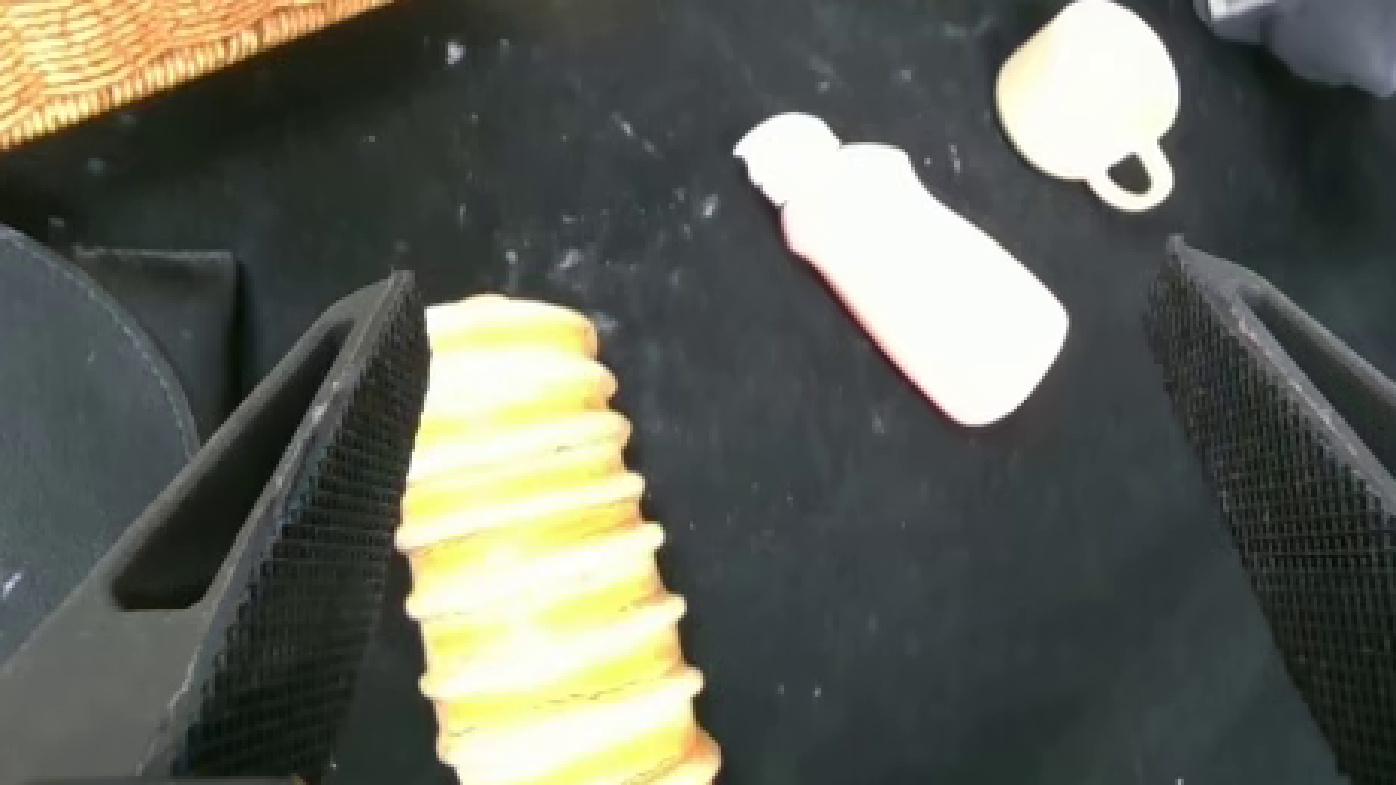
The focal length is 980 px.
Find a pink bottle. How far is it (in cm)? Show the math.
Location: (952, 307)
Opposite edges: (766, 121), (1034, 389)
Size in the image = sqrt((1034 - 766)^2 + (389 - 121)^2) = 379 px
True size ≈ 11.7 cm
Depth = focal length * true size / size in the image = 980 * 11.7 / 379 = 30.3 cm
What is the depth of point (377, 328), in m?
0.108
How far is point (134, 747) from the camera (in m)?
0.064
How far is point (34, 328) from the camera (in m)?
0.209
